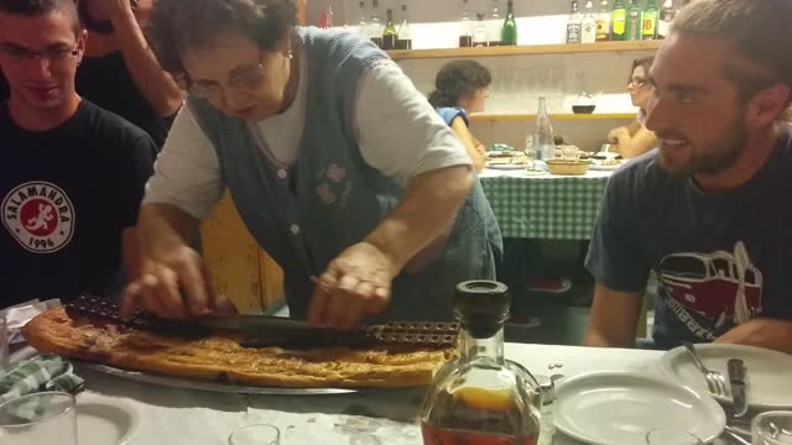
Tell me how far into the scene the large flat pastry sits, measured from the camera. Give it in meters.
Answer:
1.65 m
Tell me how far into the scene the woman's eyeglasses located at (232, 83) sits, measured from the camera. Give it in meters.
Answer:
1.80 m
Tell me how far into the scene the spot at (368, 294) sits, measured from the camera. Give it in meters.
Answer:
1.62 m
Tell me how far into the scene the spot at (360, 122) sits, measured from the camera. Give it in meters.
Answer:
1.92 m
Tell me how far into the scene the spot at (71, 150) sits, measured from the camera. Give it in meters.
Answer:
2.39 m
Tell me how far into the scene the spot at (770, 380) sits, measured from the camera. Give it in meters.
Answer:
1.62 m
Taking depth into account, what's the distance between the large flat pastry located at (230, 356) and the woman's eyeglasses located at (232, 83) (meters)?
Answer:
0.47 m
